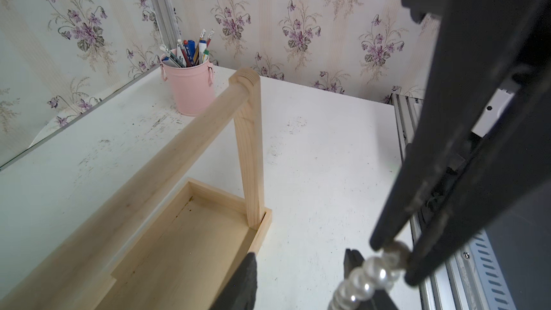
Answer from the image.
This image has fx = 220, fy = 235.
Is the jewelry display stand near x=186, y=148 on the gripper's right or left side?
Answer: left
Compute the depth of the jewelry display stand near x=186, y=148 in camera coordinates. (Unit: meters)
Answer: 0.127
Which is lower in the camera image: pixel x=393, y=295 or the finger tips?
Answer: pixel x=393, y=295
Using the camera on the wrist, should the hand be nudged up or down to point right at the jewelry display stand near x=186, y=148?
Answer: up
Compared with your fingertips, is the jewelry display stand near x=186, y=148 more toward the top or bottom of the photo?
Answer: top
